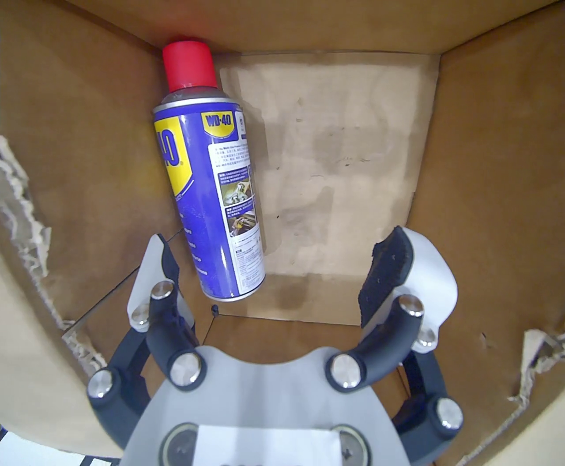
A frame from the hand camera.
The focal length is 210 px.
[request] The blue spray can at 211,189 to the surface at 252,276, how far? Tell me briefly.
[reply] It comes to 8.0 centimetres.
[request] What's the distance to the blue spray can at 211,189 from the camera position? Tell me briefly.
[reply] Roughly 14.3 centimetres.
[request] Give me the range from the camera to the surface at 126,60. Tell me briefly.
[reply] Looks like 12.0 centimetres.
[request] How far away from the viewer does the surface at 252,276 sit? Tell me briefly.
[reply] That's 17.9 centimetres.
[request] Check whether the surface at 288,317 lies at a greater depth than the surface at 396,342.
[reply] yep
